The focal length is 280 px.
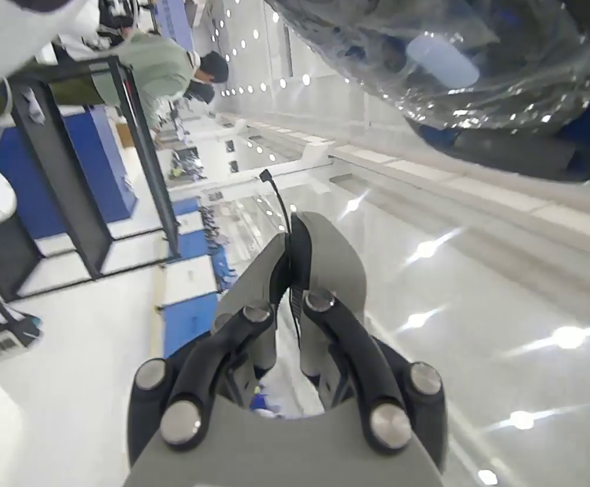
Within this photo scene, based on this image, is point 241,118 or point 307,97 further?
point 241,118

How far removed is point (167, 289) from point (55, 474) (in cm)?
394.3

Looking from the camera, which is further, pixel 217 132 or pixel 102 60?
pixel 217 132

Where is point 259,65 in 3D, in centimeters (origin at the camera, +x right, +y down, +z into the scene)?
(-76.5, -418.9, 641.8)

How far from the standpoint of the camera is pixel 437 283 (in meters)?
3.892

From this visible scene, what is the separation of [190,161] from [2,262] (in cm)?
591.8

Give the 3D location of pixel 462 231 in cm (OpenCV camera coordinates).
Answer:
(203.5, -13.9, 346.4)

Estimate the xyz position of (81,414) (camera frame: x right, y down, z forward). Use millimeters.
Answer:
(-1695, 1378, 2110)

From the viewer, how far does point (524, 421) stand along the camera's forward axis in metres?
3.245

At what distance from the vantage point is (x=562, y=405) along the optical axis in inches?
113.73

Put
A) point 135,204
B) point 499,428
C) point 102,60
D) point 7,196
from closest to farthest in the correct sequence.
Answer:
point 7,196
point 102,60
point 135,204
point 499,428

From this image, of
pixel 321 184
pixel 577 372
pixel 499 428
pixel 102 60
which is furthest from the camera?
pixel 321 184

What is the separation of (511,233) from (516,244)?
126mm

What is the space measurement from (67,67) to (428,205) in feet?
12.708

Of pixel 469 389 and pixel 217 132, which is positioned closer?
pixel 469 389

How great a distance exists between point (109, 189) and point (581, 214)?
12.581ft

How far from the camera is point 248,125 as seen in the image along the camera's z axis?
6947mm

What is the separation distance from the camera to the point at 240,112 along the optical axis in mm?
7282

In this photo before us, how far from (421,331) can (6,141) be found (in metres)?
4.887

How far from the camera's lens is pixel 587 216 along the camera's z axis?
99.28 inches

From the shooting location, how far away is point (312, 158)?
5.049 m

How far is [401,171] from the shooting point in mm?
3559

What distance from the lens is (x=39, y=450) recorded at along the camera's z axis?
1.554 metres
